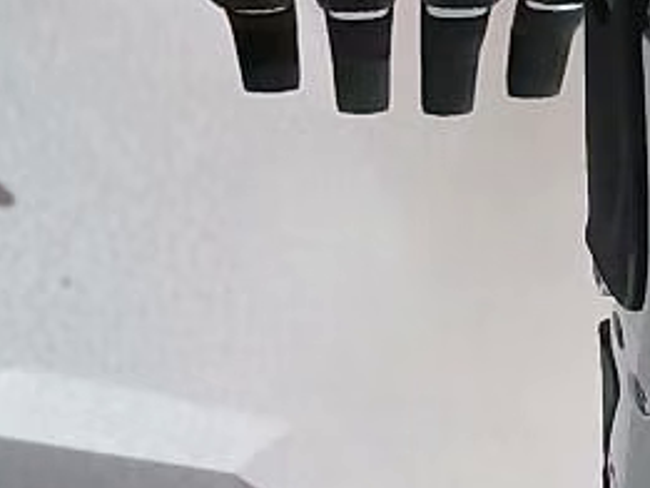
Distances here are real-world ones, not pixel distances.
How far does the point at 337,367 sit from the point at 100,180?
313 mm

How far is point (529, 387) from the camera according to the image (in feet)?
3.422

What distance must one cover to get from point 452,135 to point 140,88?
0.401 metres

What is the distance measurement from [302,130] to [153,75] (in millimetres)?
170

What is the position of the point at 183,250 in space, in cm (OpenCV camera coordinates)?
(-12.9, 0.4, 76.7)

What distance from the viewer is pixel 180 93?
0.770m

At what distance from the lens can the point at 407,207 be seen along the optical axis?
3.063ft

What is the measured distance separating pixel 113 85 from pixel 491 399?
0.580 meters

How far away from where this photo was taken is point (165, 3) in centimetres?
76.4

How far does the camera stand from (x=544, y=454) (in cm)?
105.5

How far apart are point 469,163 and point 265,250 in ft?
1.038

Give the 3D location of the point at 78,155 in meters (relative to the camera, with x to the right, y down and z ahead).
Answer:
(-0.208, -0.077, 0.712)

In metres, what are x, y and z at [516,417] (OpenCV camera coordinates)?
(0.243, 0.218, 1.027)

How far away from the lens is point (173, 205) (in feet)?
2.504

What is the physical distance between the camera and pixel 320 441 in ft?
2.791

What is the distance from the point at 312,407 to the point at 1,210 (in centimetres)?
35.5

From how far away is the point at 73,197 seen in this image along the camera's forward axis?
708 mm

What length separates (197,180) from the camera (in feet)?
2.554
